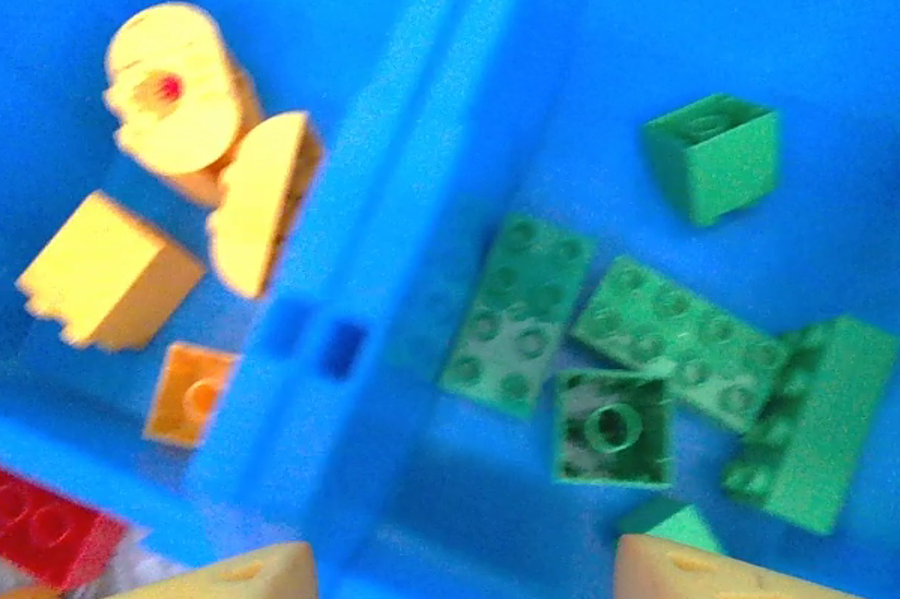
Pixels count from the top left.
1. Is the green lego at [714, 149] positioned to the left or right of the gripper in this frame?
Right
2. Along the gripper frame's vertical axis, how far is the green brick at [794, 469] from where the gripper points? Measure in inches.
1.3 inches down
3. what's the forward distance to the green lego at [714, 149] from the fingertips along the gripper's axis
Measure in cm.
Approx. 12.6 centimetres
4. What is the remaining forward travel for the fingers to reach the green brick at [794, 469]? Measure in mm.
Approx. 67 millimetres
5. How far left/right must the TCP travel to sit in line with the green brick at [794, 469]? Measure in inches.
3.8 inches right
